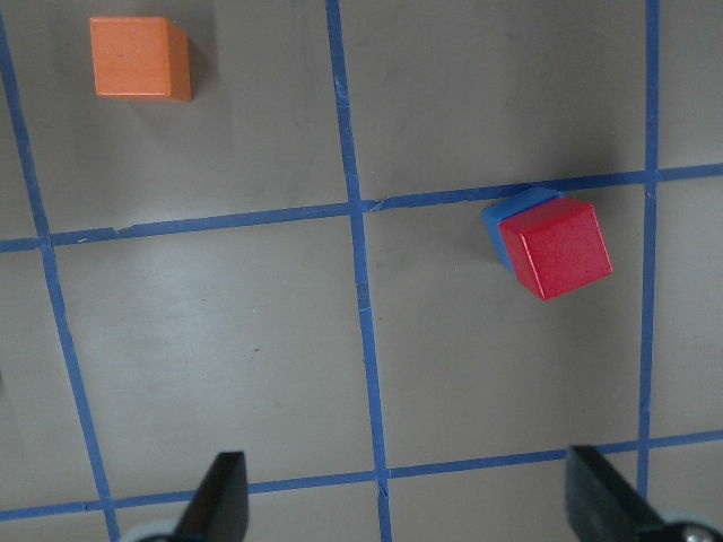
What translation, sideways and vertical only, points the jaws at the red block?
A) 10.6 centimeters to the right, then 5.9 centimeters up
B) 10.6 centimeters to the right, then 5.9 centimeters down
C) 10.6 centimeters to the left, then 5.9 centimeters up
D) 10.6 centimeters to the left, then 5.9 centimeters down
A) 10.6 centimeters to the right, then 5.9 centimeters up
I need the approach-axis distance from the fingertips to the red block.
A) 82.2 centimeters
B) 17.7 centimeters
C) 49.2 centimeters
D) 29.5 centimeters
B) 17.7 centimeters
